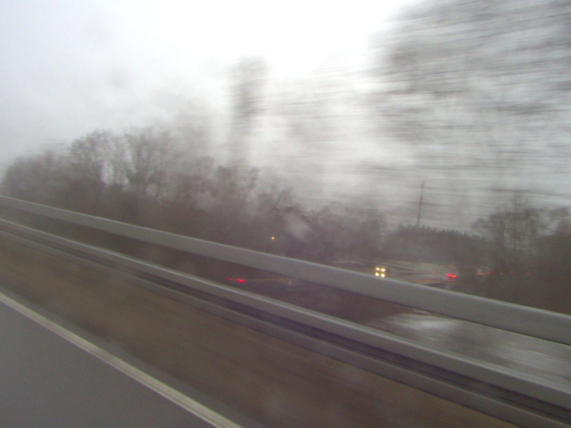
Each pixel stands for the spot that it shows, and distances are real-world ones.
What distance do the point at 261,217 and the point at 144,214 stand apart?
3.87 m

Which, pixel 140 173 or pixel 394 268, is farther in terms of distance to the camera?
pixel 140 173

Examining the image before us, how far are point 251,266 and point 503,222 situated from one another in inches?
159

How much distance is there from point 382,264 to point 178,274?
202 inches

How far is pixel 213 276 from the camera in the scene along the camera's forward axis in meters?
7.79

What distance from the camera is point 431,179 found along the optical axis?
7049 mm

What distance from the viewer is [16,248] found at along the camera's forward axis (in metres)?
8.81

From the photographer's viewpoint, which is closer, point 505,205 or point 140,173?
point 505,205

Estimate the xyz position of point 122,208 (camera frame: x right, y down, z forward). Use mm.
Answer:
(-5017, -149, 11201)

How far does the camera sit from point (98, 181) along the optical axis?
44.2ft

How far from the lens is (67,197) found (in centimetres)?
1270

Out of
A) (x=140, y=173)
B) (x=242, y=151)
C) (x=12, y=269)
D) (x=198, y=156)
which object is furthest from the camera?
(x=242, y=151)

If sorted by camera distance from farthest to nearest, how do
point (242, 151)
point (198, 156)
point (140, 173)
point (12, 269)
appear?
point (242, 151) → point (140, 173) → point (198, 156) → point (12, 269)

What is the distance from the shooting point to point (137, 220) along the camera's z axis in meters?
11.3

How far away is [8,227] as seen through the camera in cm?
699

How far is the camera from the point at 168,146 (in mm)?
11601

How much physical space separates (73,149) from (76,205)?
2.86m

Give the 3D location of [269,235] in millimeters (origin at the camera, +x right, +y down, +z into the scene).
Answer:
(-331, 433, 7432)

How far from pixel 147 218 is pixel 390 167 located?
660 cm

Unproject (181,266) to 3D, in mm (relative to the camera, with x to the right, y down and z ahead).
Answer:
(-2492, 1228, 8607)

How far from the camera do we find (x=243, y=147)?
13.4 m

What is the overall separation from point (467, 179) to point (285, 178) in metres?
3.48

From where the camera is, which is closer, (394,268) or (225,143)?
(394,268)
